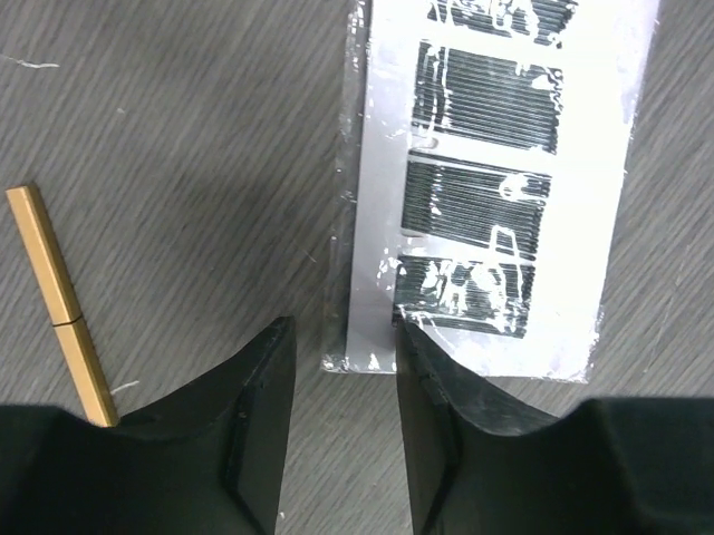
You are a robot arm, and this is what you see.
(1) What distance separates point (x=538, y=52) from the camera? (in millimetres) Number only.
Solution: 136
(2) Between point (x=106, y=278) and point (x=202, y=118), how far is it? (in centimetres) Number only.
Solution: 5.5
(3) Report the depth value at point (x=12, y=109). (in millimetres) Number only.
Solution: 127
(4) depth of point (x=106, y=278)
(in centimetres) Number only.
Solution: 14.1
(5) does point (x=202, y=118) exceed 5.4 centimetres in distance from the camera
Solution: Yes.
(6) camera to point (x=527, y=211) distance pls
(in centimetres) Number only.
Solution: 14.8
